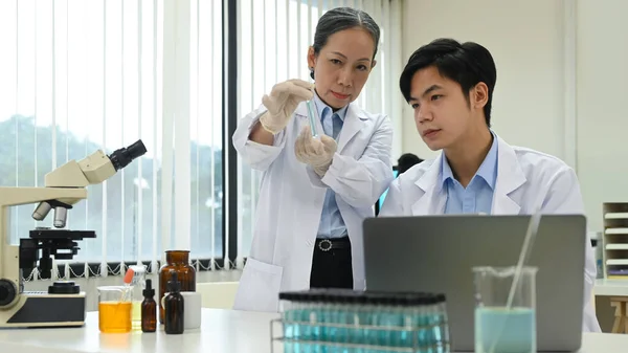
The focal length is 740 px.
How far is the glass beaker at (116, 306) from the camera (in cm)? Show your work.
Endpoints: (114, 285), (114, 333)
True span ≈ 9.9 cm
Span in pixels = 333 - 285 = 48 px
Distance = focal length × true span / span in pixels = 740 × 9.9 / 48 = 152.6 cm
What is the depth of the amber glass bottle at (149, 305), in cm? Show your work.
Endpoints: (148, 278), (148, 332)
True span ≈ 11.1 cm
Span in pixels = 332 - 278 = 54 px
Distance = focal length × true span / span in pixels = 740 × 11.1 / 54 = 152.1 cm
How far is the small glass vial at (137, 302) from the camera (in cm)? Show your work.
Endpoints: (137, 264), (137, 331)
True span ≈ 14.0 cm
Span in pixels = 331 - 264 = 67 px
Distance = focal length × true span / span in pixels = 740 × 14.0 / 67 = 154.6 cm
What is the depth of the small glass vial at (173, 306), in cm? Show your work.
Endpoints: (173, 271), (173, 334)
True span ≈ 12.7 cm
Span in pixels = 334 - 271 = 63 px
Distance = focal length × true span / span in pixels = 740 × 12.7 / 63 = 149.2 cm
